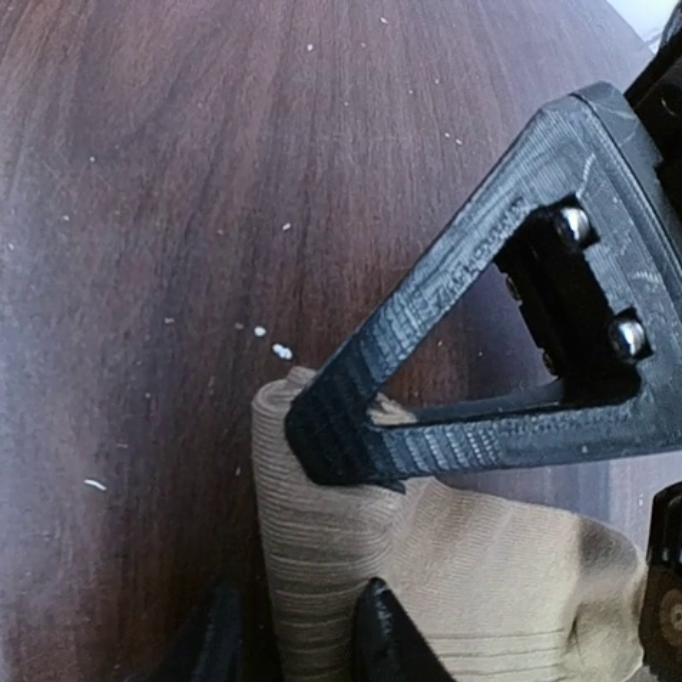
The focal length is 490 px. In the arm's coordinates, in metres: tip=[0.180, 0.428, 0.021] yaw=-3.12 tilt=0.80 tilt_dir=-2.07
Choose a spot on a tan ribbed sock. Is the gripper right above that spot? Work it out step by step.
Tan ribbed sock: pixel (522, 593)
Where the gripper would land: (297, 600)
Offset right in the picture ≈ 0.078 m
Offset up in the picture ≈ -0.016 m
Picture right, in the arm's axes = (cos(yaw), sin(yaw)) = (cos(-3.12), sin(-3.12)) = (-1.000, -0.022)
Picture up, in the arm's axes = (-sin(yaw), cos(yaw)) = (0.022, -1.000)
Move = offset right × picture right + offset up × picture up = 0.078 × (-1.000, -0.022) + (-0.016) × (0.022, -1.000) = (-0.078, 0.014) m
New position = tip + move = (0.180, 0.428) + (-0.078, 0.014) = (0.102, 0.442) m
Distance to move = √((-0.078)² + 0.014²) = 0.079 m
Lined up (within 0.02 m)? 0.079 ≥ 0.02, so no
